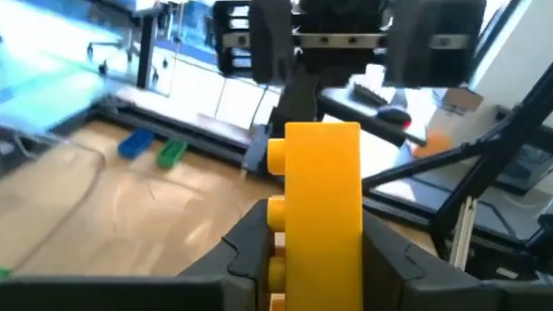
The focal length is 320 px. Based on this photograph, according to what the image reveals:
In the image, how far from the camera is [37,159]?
1.630 ft

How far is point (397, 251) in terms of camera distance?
0.069 metres

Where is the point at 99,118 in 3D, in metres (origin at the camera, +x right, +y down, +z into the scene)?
(-0.347, -0.073, 0.632)

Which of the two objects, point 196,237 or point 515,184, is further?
point 515,184

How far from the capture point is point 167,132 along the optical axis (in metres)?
0.647

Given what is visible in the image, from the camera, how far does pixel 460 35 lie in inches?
8.18

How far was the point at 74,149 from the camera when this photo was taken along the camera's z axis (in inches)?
21.34

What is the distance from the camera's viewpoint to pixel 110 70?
9.179 feet

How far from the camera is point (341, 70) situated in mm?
273

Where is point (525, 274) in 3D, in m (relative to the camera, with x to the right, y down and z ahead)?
(0.528, 0.253, 0.668)

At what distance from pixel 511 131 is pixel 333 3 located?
18.05 inches

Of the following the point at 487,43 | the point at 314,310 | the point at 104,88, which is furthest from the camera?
the point at 487,43

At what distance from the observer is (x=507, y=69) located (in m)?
2.810

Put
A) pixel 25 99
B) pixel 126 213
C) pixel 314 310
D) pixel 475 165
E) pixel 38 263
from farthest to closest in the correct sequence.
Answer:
pixel 25 99, pixel 475 165, pixel 126 213, pixel 38 263, pixel 314 310

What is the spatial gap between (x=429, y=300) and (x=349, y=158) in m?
0.043

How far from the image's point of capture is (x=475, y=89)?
2.942 m

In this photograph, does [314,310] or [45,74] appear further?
[45,74]

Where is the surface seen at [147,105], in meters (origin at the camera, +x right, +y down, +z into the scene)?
(-0.279, -0.109, 0.697)

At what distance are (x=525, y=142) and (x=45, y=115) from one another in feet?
7.870

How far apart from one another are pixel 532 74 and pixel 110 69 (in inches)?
144.93

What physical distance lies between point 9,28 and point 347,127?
152.36 inches

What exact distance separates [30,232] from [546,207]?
3.702 meters

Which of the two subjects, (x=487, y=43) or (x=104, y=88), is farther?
(x=487, y=43)
